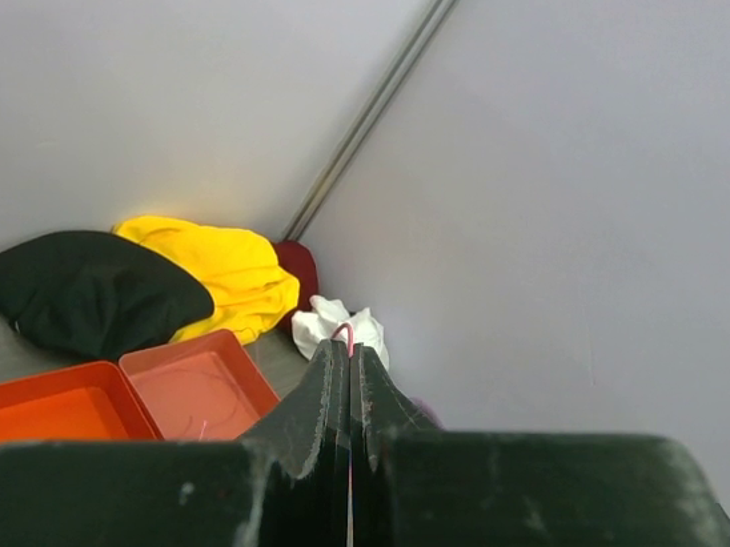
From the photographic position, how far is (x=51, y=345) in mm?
636

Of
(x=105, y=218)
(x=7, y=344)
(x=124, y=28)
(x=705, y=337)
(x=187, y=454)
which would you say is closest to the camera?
(x=187, y=454)

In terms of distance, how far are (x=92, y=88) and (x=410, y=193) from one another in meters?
0.53

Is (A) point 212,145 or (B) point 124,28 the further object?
(A) point 212,145

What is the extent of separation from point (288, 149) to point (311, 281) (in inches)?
10.08

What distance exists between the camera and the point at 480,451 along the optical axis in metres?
0.03

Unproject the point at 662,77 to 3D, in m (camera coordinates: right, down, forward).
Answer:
(0.393, -0.259, 0.695)

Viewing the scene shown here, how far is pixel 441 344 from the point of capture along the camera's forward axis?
0.93m

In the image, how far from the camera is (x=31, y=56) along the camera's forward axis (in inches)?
21.60

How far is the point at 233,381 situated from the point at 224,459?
80.2 cm

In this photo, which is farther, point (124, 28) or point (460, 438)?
point (124, 28)

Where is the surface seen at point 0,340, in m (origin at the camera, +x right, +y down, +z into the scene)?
(-0.460, 0.084, 0.646)

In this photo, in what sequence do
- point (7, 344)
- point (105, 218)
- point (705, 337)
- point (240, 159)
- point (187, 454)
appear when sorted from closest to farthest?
point (187, 454) → point (7, 344) → point (705, 337) → point (105, 218) → point (240, 159)

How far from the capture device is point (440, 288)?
0.92 metres

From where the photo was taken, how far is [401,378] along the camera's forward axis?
99.1 centimetres

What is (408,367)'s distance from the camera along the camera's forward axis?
981mm

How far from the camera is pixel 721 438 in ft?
2.27

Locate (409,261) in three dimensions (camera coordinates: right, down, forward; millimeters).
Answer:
(81, -22, 958)

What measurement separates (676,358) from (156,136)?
2.563 ft

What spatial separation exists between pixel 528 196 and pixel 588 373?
0.935 feet

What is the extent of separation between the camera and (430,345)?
946mm

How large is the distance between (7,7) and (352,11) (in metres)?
0.45

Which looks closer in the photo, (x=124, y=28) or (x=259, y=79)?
(x=124, y=28)
